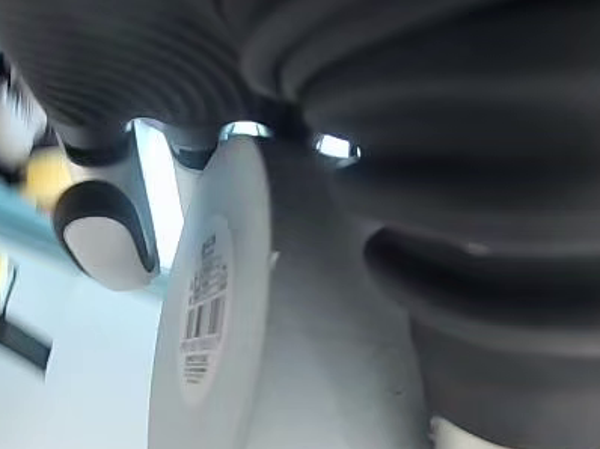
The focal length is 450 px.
Of the two, the point at (82, 198) and the point at (332, 95), the one nearest the camera is the point at (332, 95).
Along the camera's viewing axis, the point at (210, 0) is 0.067 meters out.
The point at (210, 338) lies at roughly 0.086 meters from the camera.
A string stretched from the point at (395, 143) to the point at (210, 0) would measure 0.032 meters.
Measured point to point, the point at (82, 198) and the point at (332, 95) are 0.073 meters apart.
Going straight from the point at (380, 308) to the point at (210, 338) covers 0.034 meters.
